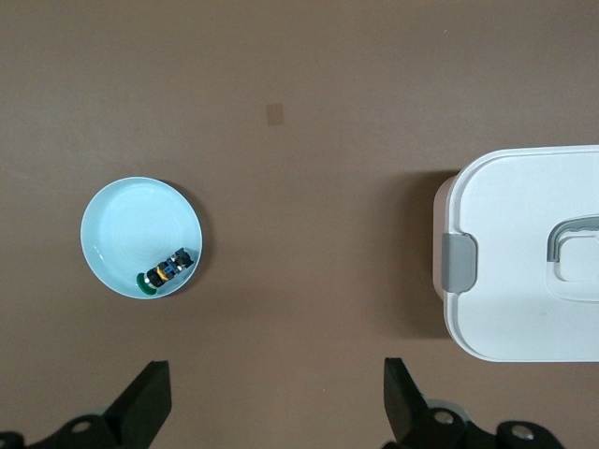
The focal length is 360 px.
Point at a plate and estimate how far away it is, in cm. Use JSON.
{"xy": [138, 220], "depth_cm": 55.4}
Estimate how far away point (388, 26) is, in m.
0.51
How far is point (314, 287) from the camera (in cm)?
56.0
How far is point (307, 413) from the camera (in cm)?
58.8
